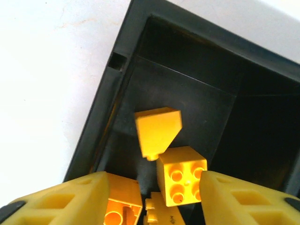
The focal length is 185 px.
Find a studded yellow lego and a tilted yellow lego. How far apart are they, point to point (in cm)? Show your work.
Studded yellow lego: at (182, 180), depth ≈ 12.9 cm
Tilted yellow lego: at (157, 132), depth ≈ 13.3 cm
Difference across the image ≈ 3.8 cm
Depth difference = 13.3 − 12.9 = 0.4 cm
Straight-line distance = √(difference across the image² + depth difference²) = √(3.8² + 0.4²) = 3.8 cm
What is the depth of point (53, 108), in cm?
15.4
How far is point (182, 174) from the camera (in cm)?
12.7
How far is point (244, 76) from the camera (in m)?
0.115
